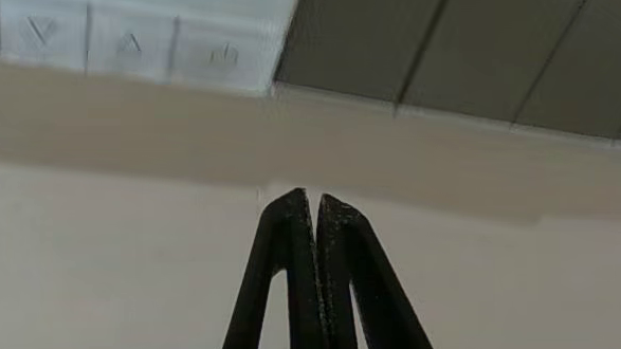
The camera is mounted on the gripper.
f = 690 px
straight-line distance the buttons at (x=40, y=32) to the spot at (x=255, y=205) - 8.2 centimetres
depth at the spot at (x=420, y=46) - 14.4 centimetres
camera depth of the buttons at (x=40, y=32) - 12.6 centimetres
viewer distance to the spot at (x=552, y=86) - 15.6 centimetres
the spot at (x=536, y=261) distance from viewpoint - 22.9 centimetres
